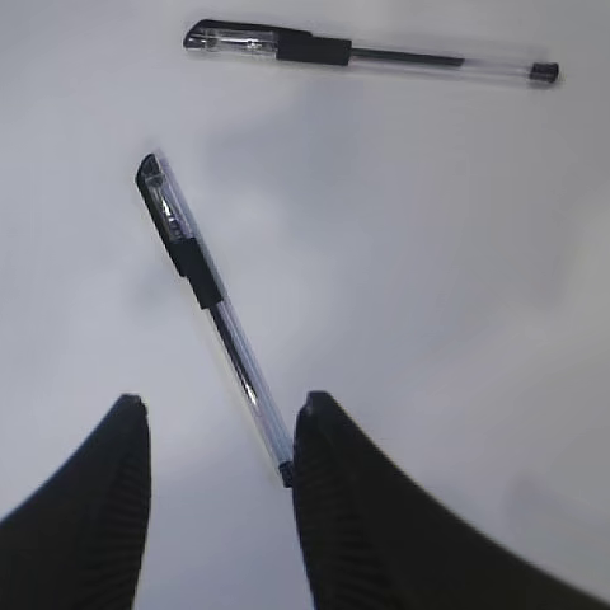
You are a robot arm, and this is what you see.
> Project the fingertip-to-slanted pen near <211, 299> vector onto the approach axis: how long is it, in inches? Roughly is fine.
5 in
